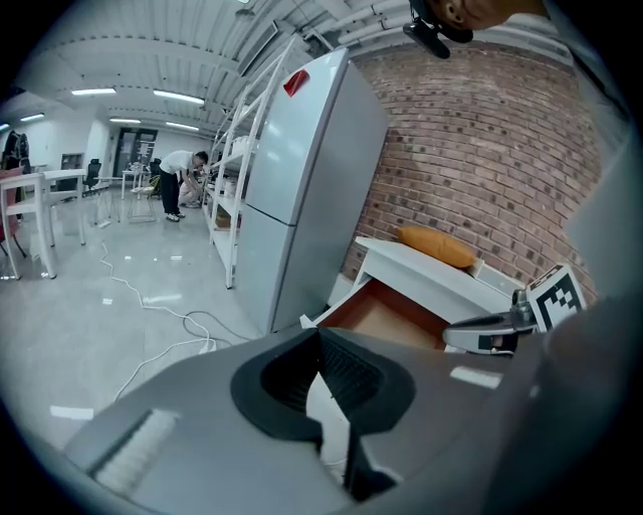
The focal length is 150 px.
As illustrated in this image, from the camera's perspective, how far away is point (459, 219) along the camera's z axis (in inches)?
24.07

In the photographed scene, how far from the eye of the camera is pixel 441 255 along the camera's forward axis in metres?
0.57

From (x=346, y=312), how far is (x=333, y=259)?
0.52 metres

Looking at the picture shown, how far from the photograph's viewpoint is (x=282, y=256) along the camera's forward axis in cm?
63.5

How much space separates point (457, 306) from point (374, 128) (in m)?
0.92

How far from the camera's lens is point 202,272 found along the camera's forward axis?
1.15m

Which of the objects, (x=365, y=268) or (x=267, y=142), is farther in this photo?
(x=267, y=142)

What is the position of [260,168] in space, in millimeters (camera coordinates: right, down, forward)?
(-310, -464, 711)

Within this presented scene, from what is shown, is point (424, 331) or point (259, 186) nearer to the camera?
point (424, 331)

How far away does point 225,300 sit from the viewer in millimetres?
966

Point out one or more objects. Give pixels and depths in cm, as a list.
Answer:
- drawer (387,317): 45.5 cm
- fridge (302,192): 55.7 cm

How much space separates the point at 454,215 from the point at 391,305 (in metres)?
0.62

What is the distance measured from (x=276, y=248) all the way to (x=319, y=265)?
308mm

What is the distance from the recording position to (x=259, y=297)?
777mm

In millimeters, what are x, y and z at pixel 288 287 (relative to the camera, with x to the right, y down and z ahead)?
(-153, 158, 747)

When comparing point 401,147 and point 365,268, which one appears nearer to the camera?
point 365,268

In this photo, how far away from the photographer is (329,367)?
88mm

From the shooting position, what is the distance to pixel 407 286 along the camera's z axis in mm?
344
